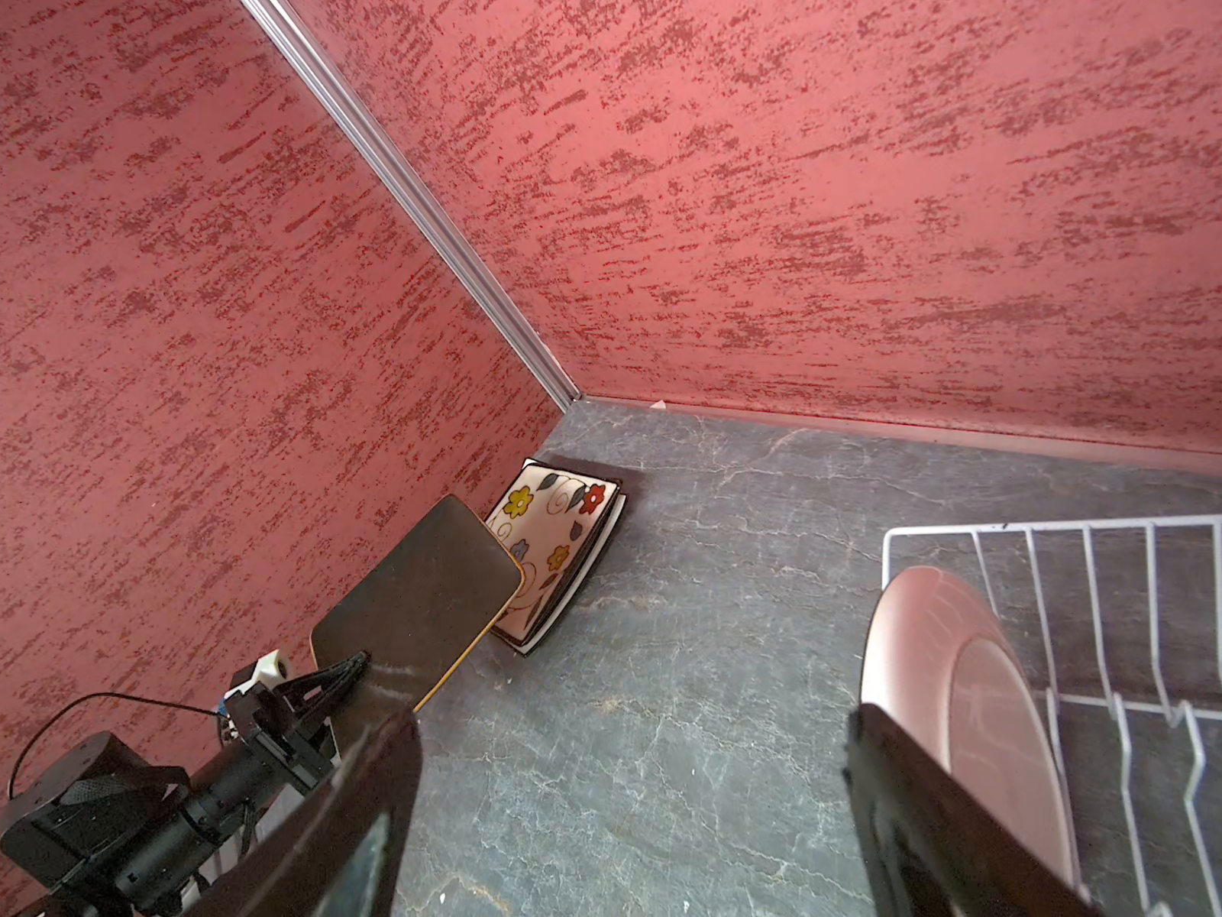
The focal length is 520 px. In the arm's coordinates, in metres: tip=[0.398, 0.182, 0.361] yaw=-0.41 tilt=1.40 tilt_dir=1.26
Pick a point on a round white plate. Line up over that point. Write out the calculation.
Round white plate: at (957, 698)
Going straight down, the gripper lands: below the image
Offset right in the image ≈ 0.067 m
Offset up in the image ≈ 0.066 m
Image right, in the arm's axes = (cos(yaw), sin(yaw)) = (cos(-0.41), sin(-0.41)) = (0.917, -0.399)
Image up, in the arm's axes = (-sin(yaw), cos(yaw)) = (0.399, 0.917)
Move = offset right × image right + offset up × image up = 0.067 × (0.917, -0.399) + 0.066 × (0.399, 0.917) = (0.088, 0.034) m
Target = tip + move = (0.398, 0.182) + (0.088, 0.034) = (0.486, 0.216) m
Length of the move = √(0.088² + 0.034²) = 0.094 m
Lined up before moving (within 0.02 m)? 0.094 ≥ 0.02, so no
